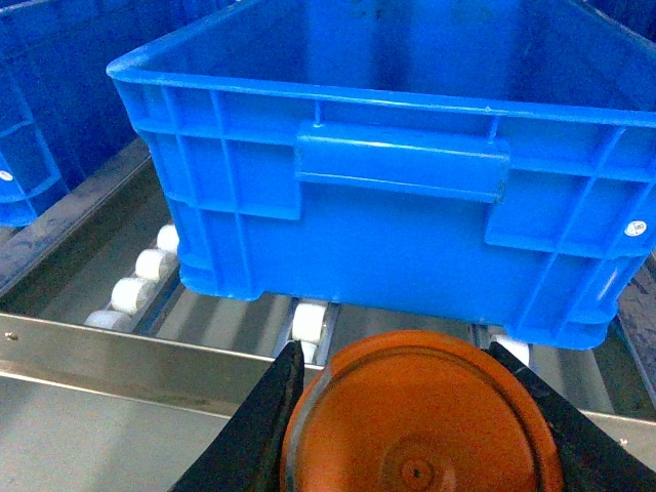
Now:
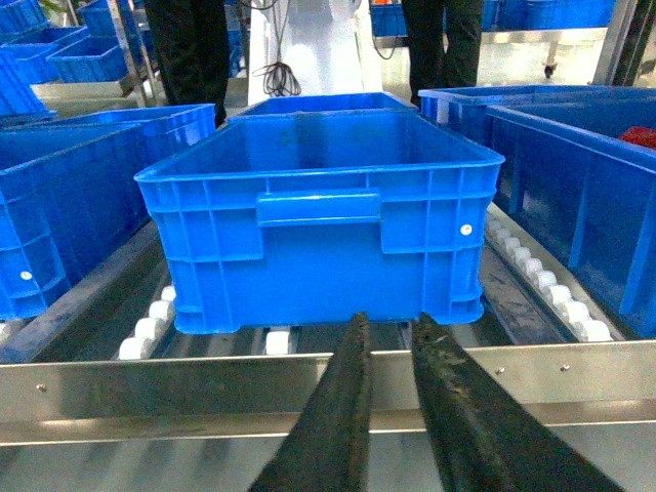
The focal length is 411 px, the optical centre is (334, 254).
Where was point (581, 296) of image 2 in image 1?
out of view
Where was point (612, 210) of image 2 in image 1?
out of view
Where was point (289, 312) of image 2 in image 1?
[329, 288]
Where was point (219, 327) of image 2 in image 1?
[235, 290]
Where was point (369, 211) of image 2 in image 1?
[484, 184]
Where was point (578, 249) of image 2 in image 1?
out of view
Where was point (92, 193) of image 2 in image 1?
[99, 62]
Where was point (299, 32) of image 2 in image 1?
out of view
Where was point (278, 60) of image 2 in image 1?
out of view
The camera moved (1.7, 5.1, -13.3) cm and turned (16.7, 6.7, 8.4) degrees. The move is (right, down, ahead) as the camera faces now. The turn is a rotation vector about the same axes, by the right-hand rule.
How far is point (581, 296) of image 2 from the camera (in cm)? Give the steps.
Match in image 1: out of view, so can't triangulate
Depth ≈ 48.1 cm
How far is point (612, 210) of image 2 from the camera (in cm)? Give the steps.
Match in image 1: out of view, so can't triangulate
Depth ≈ 42.0 cm
